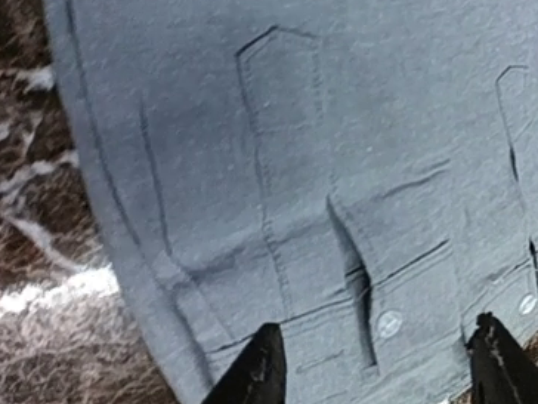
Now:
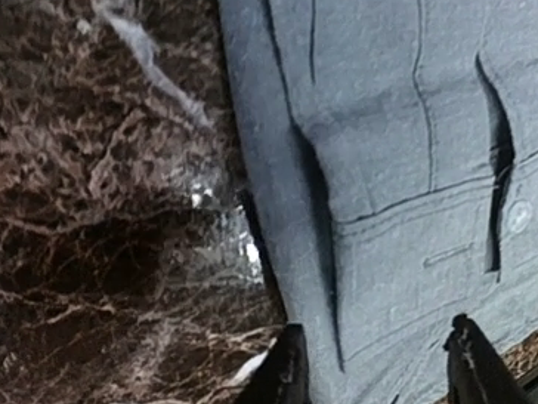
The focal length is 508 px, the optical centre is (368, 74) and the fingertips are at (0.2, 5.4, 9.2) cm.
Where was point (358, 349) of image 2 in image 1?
out of view
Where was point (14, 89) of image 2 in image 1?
out of view
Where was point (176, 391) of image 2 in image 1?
out of view
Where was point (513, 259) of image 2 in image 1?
[390, 357]
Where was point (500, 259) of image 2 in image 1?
[376, 358]
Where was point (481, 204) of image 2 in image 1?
[343, 321]
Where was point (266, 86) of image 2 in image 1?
[133, 260]
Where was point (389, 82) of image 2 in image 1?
[239, 240]
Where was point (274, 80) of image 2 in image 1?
[138, 256]
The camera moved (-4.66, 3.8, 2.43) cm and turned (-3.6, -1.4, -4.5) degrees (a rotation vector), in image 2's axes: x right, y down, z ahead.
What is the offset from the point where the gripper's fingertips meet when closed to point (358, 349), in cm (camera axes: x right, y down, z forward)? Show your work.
Same point in image 1: out of view, so can't triangulate
Depth by eye ≈ 13.3 cm
Right of the camera ≈ -0.3 cm
Down from the camera ≈ 8.0 cm
From the fingertips = (right, down, depth) − fingertips = (-0.3, 8.0, 13.3) − (0.2, 5.4, 9.2) = (-0.5, 2.6, 4.1) cm
Is that point where the fingertips would close? no
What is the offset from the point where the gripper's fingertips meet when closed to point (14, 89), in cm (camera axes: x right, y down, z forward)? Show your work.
Same point in image 1: out of view, so can't triangulate
Depth by eye ≈ 8.5 cm
Right of the camera ≈ -7.2 cm
Down from the camera ≈ 0.3 cm
From the fingertips = (right, down, depth) − fingertips = (-7.2, 0.3, 8.5) − (0.2, 5.4, 9.2) = (-7.4, -5.1, -0.7) cm
Is that point where the fingertips would close? no
